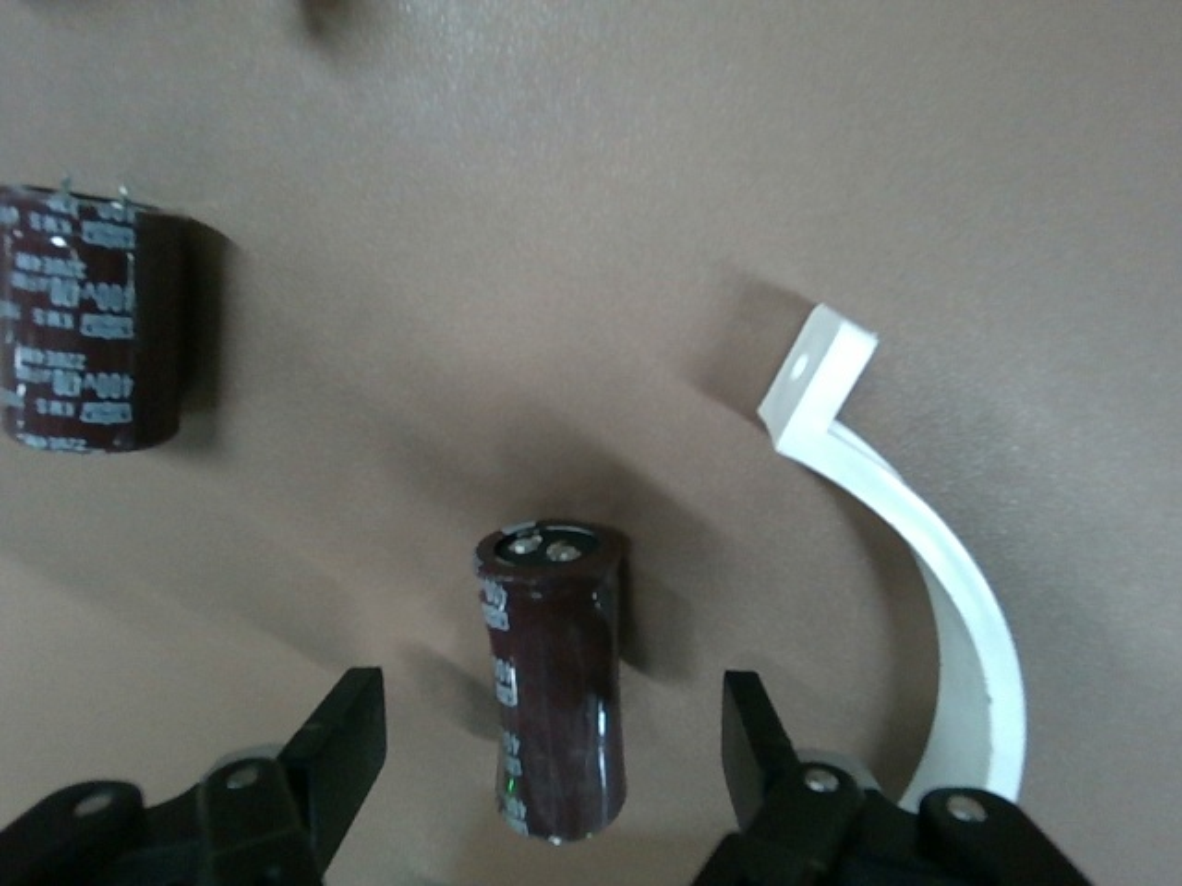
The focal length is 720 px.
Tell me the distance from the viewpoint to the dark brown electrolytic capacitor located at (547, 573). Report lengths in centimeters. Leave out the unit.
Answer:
13.5
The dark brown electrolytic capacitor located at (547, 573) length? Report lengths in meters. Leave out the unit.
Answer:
0.065
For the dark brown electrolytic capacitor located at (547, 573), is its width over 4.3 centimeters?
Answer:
no
